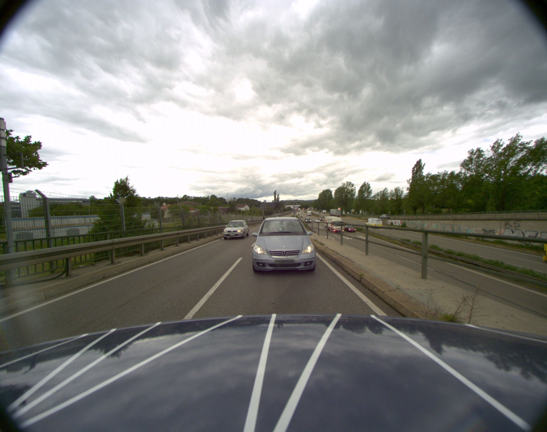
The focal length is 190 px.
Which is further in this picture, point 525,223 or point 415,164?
point 415,164

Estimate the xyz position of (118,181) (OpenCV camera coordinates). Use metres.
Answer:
(-8.71, -2.02, 10.73)

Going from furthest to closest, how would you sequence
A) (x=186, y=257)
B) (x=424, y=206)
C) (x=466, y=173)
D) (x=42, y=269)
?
(x=424, y=206)
(x=466, y=173)
(x=186, y=257)
(x=42, y=269)

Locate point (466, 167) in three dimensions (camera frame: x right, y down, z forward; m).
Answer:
(46.12, -12.04, 46.07)

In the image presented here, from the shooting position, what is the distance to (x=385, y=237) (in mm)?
35051

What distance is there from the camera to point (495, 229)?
99.7 ft

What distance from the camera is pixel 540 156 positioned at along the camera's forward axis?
41.6 metres

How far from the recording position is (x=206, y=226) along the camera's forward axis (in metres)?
16.0

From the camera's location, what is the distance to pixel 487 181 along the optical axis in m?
40.7

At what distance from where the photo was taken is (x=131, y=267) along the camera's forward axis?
21.0 feet

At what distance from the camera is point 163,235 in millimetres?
10076

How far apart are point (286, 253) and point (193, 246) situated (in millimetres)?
7897

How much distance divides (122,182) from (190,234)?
181 inches

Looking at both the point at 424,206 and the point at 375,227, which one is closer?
the point at 375,227

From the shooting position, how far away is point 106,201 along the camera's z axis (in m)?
10.2

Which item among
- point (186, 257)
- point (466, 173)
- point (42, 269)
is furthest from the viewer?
point (466, 173)

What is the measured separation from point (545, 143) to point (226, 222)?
6029 centimetres

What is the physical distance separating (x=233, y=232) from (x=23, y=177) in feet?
32.2

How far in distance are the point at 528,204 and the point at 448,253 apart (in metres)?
29.1

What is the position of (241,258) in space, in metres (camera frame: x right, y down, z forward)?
(-1.41, 1.68, 8.11)

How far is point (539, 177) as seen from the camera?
32357mm

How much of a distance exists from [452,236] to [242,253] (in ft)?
149

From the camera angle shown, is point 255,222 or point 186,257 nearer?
point 186,257
